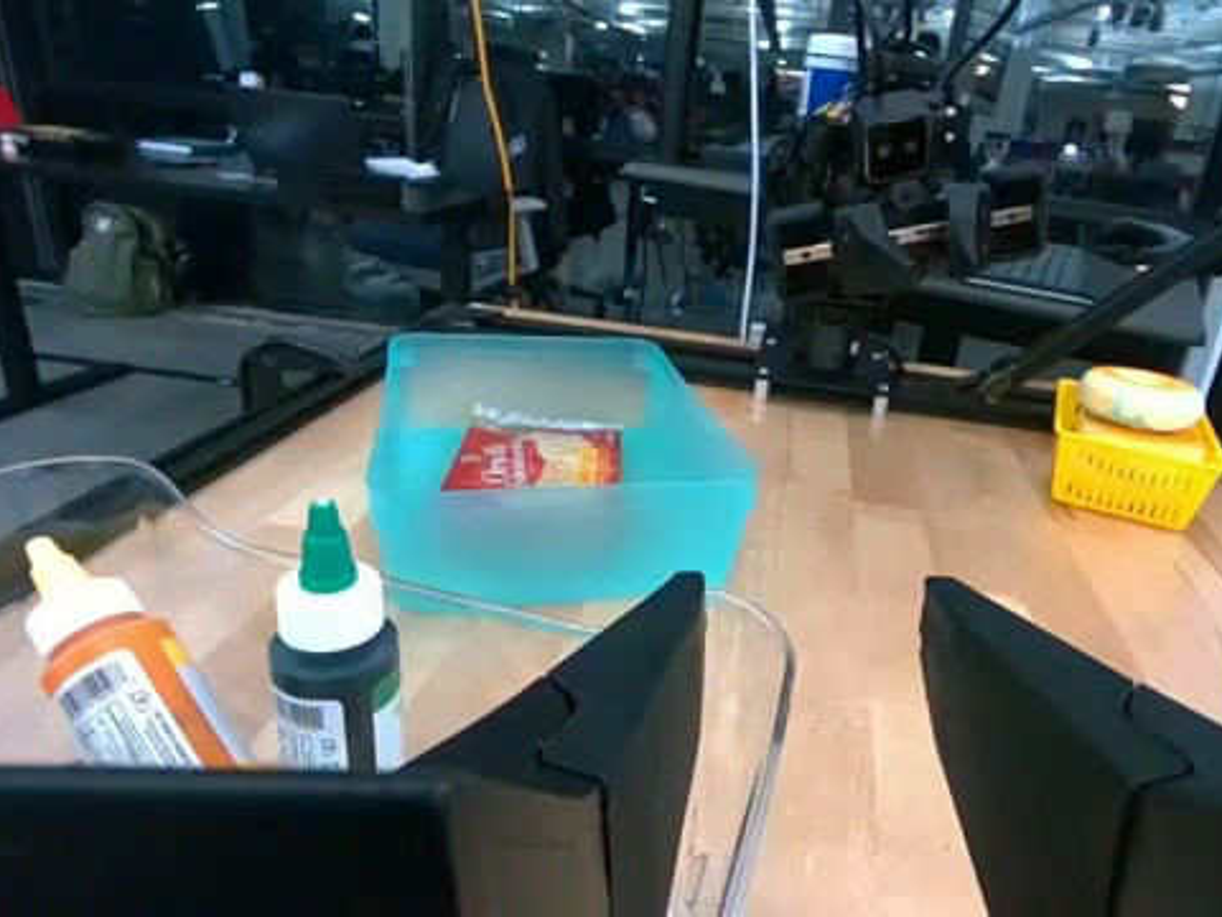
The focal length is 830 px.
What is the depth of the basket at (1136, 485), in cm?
55.0
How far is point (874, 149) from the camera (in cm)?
54.2
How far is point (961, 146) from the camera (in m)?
0.545
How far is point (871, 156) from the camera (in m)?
0.544
